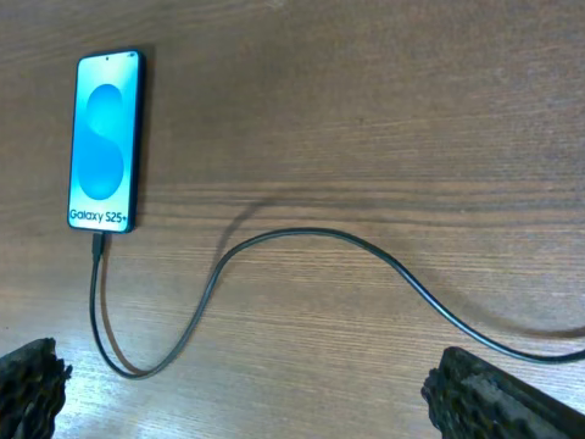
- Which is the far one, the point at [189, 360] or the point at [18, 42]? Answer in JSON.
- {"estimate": "point at [18, 42]"}
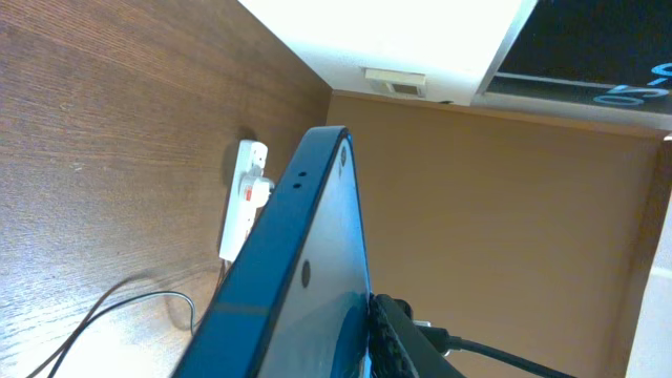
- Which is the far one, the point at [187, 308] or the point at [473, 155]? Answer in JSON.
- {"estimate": "point at [473, 155]"}
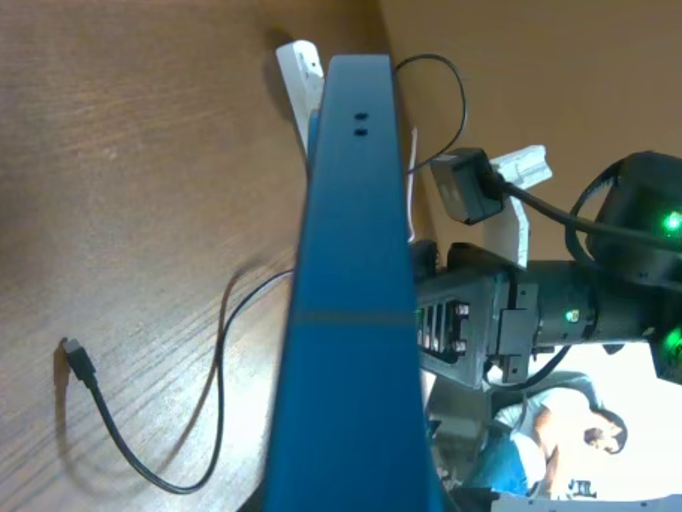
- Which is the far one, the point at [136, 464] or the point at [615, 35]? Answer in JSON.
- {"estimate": "point at [615, 35]"}
